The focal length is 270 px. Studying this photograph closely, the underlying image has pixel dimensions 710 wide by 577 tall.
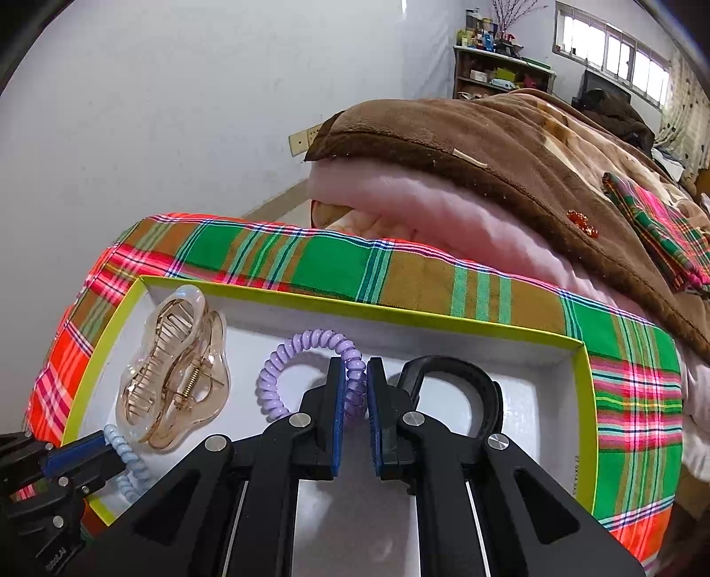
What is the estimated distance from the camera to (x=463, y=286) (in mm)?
161

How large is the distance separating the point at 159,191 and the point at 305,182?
1.998 ft

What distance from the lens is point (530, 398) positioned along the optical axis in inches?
4.63

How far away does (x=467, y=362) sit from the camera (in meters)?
0.12

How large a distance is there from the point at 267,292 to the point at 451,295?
106 mm

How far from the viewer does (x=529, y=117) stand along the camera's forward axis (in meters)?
0.38

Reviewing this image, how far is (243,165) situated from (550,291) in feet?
3.12

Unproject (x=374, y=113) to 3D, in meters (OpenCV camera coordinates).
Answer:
(0.028, -0.245, 0.303)

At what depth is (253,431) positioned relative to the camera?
0.12m

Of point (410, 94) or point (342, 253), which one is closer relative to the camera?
point (342, 253)

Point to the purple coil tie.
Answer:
(304, 345)

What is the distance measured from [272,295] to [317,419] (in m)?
0.07

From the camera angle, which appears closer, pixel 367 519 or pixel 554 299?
pixel 367 519

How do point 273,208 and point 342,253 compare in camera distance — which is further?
point 273,208

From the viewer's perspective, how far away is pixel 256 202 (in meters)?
0.94

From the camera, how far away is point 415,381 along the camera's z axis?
114 millimetres

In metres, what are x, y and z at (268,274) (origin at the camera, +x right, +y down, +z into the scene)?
(-0.058, -0.016, 0.181)

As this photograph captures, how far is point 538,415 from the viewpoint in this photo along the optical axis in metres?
0.11
